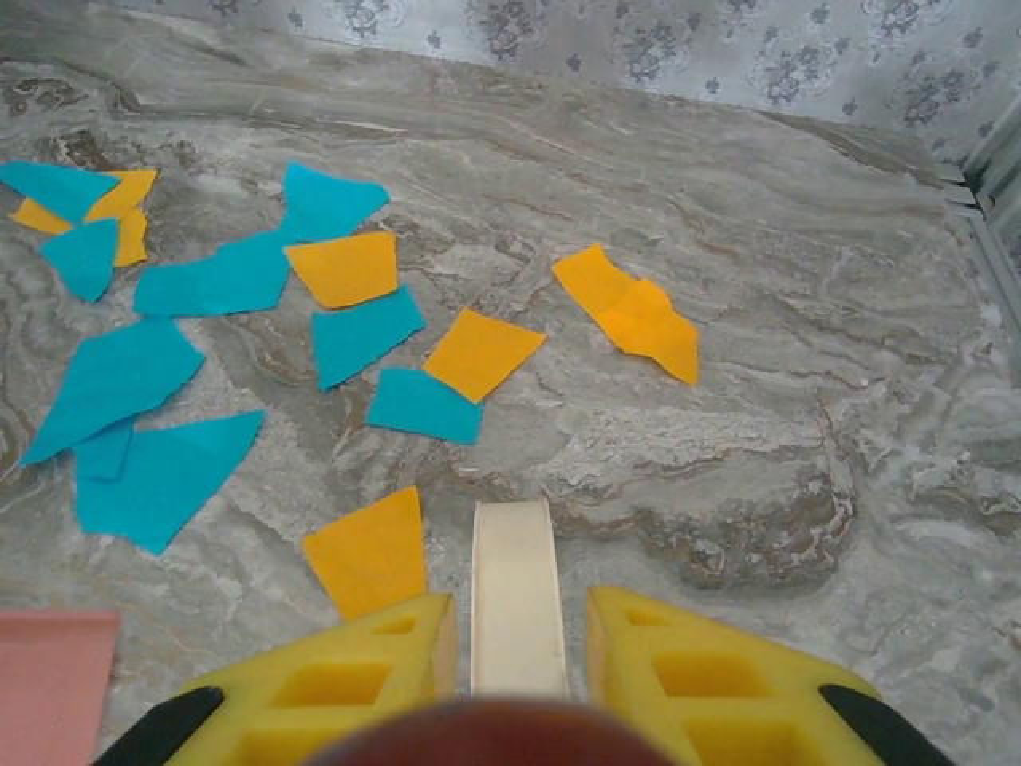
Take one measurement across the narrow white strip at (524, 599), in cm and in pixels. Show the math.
True span ≈ 1.2 cm
Edges: (473, 599), (559, 599)
Span in the image = 559 − 473 = 86 px
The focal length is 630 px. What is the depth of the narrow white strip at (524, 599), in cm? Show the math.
Depth = focal length × true span / span in the image = 630 × 1.2 / 86 = 8.8 cm
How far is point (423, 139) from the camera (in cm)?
45.4
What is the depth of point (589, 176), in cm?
44.8
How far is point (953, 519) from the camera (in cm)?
31.6
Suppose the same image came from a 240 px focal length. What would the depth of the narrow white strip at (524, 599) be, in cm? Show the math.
Depth = focal length × true span / span in the image = 240 × 1.2 / 86 = 3.3 cm
